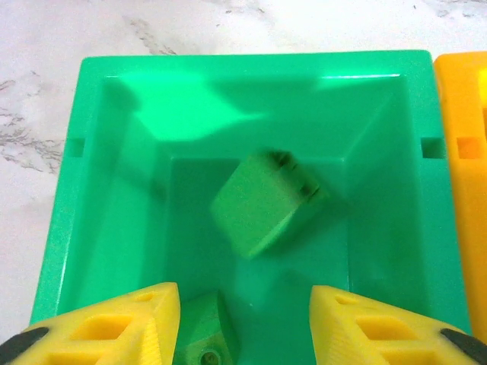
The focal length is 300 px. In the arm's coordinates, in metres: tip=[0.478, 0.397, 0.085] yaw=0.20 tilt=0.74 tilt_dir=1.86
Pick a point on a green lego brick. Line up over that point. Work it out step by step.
Green lego brick: pixel (207, 338)
Going straight down, the gripper lands at: (255, 292)
Gap right in the image ≈ -0.017 m
Gap up in the image ≈ -0.016 m
Image right, in the arm's axes = (cos(yaw), sin(yaw)) = (cos(0.20), sin(0.20)) = (0.980, 0.199)
Image up, in the arm's axes = (-sin(yaw), cos(yaw)) = (-0.199, 0.980)
Move = gap right · image right + gap up · image up = -0.017 · (0.980, 0.199) + (-0.016) · (-0.199, 0.980) = (-0.013, -0.019) m
New position = tip + move = (0.478, 0.397) + (-0.013, -0.019) = (0.465, 0.378) m
Length of the move = √((-0.013)² + (-0.019)²) = 0.023 m
Lined up already (within 0.02 m)? 0.023 ≥ 0.02, so no
